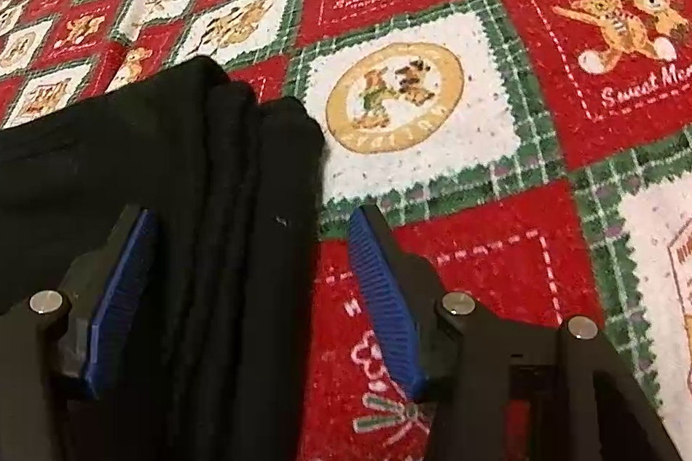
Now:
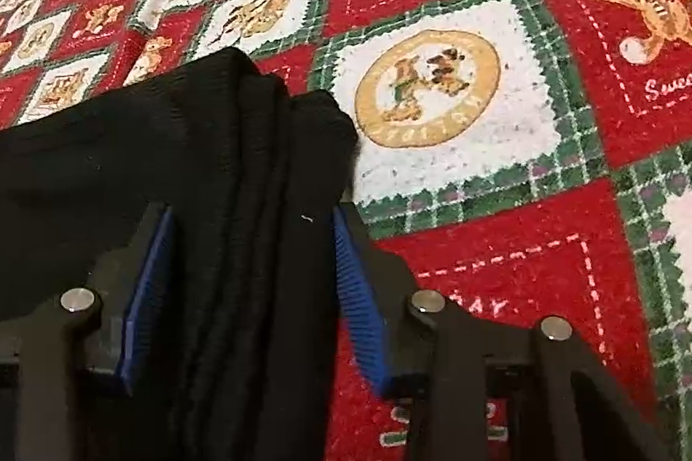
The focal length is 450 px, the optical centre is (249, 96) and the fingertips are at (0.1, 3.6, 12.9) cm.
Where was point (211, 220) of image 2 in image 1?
[185, 222]
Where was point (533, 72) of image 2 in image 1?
[495, 84]
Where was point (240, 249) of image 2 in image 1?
[212, 251]
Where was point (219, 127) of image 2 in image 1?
[191, 133]
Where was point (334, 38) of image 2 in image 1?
[306, 48]
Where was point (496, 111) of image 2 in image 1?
[459, 118]
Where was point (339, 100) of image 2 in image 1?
[308, 107]
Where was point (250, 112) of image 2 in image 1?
[220, 118]
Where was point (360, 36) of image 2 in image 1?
[331, 46]
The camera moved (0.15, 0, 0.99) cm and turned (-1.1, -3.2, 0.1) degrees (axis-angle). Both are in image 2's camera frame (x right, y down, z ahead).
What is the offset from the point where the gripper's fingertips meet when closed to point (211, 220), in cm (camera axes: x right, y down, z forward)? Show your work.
Match in image 1: (185, 222)
Lens distortion: too large to triangulate
Depth ≈ 12.0 cm
Right of the camera = (x - centre x) * depth / focal length = (211 - 249) * 12.0 / 450 = -1.0 cm
Down from the camera = (y - centre y) * depth / focal length = (220 - 96) * 12.0 / 450 = 3.3 cm
Offset = (right, down, depth) - fingertips = (-1.0, 3.3, 12.0) - (0.1, 3.6, 12.9) = (-1.1, -0.3, -0.9) cm
Between the fingers? yes
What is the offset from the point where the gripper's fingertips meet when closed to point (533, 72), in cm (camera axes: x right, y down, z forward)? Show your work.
Match in image 1: (495, 84)
Lens distortion: too large to triangulate
Depth ≈ 11.7 cm
Right of the camera ≈ 8.6 cm
Down from the camera ≈ -0.7 cm
Offset = (right, down, depth) - fingertips = (8.6, -0.7, 11.7) - (0.1, 3.6, 12.9) = (8.5, -4.3, -1.2) cm
Between the fingers? no
